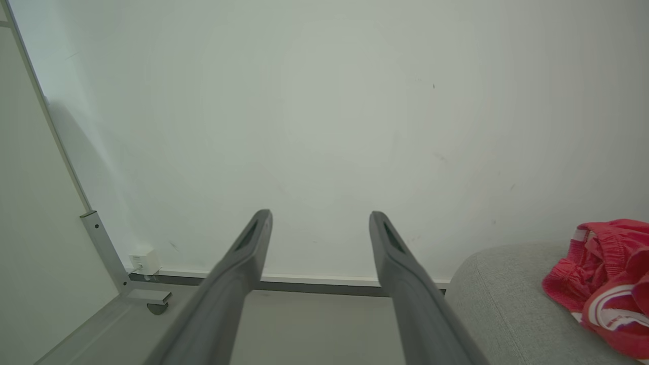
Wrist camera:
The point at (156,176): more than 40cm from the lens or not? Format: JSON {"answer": true}
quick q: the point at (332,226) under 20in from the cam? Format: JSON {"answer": false}
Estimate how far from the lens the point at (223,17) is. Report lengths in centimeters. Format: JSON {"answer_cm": 57}
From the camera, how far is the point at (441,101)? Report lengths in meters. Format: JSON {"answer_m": 0.54}
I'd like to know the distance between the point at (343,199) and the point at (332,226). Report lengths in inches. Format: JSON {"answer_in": 4}
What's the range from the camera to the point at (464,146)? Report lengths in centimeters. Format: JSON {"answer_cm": 56}
